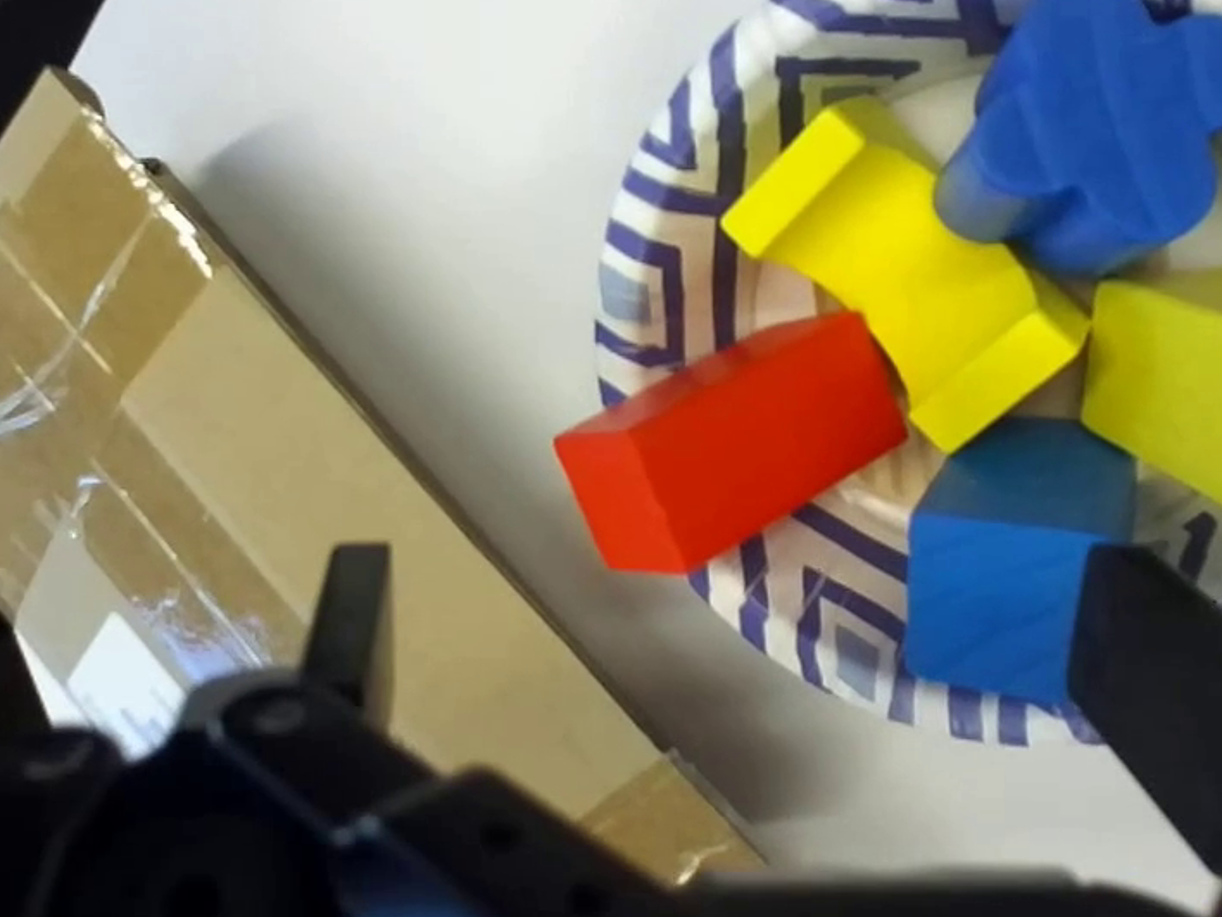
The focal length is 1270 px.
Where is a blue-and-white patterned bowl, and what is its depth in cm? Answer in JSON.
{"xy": [655, 290], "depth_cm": 24.8}
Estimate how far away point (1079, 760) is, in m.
0.273
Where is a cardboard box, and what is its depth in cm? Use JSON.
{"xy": [344, 460], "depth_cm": 27.1}
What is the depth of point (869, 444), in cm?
24.2
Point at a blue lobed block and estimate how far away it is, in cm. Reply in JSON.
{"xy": [1102, 126], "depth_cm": 18.9}
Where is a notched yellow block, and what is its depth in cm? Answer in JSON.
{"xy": [910, 271], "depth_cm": 22.6}
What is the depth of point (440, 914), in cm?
8.6
